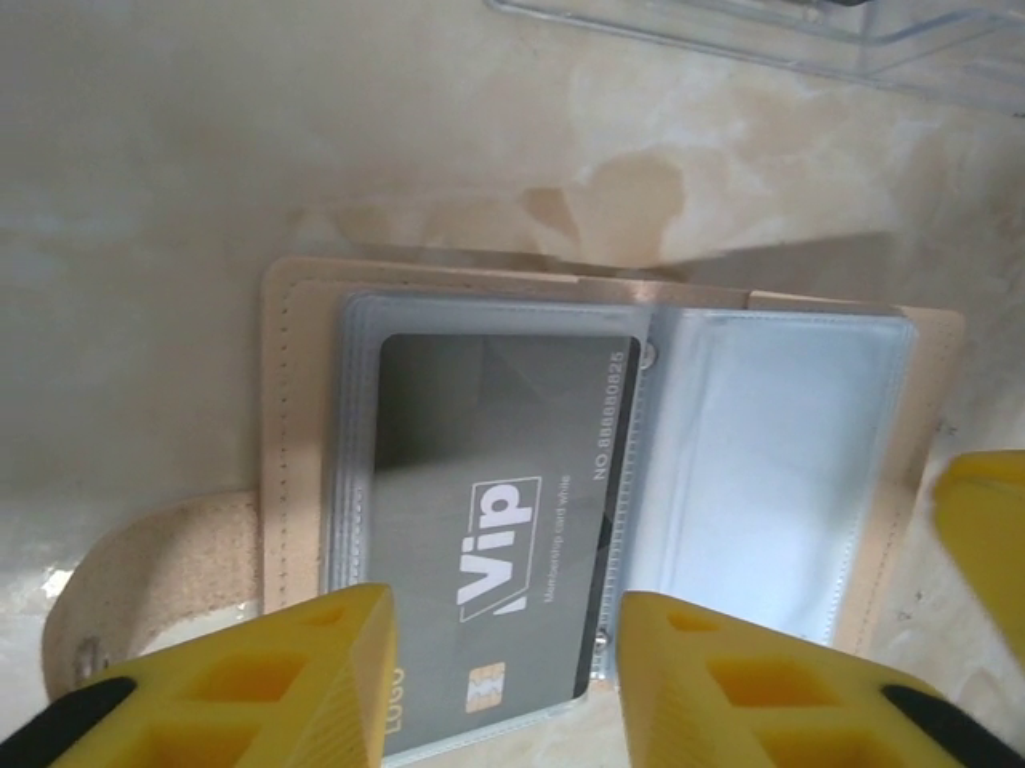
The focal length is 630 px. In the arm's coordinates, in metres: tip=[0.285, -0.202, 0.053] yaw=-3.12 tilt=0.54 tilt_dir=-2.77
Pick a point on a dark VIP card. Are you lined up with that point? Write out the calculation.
Dark VIP card: at (503, 428)
Where the gripper would land: (426, 530)
Gap right in the image ≈ 0.016 m
Gap up in the image ≈ 0.019 m
Image right, in the arm's axes = (cos(yaw), sin(yaw)) = (cos(-3.12), sin(-3.12)) = (-1.000, -0.022)
Image up, in the arm's axes = (-sin(yaw), cos(yaw)) = (0.022, -1.000)
Move = gap right × image right + gap up × image up = 0.016 × (-1.000, -0.022) + 0.019 × (0.022, -1.000) = (-0.016, -0.019) m
Target = tip + move = (0.285, -0.202) + (-0.016, -0.019) = (0.269, -0.221) m
Length of the move = √((-0.016)² + (-0.019)²) = 0.025 m
Lined up (within 0.02 m)? 0.025 ≥ 0.02, so no
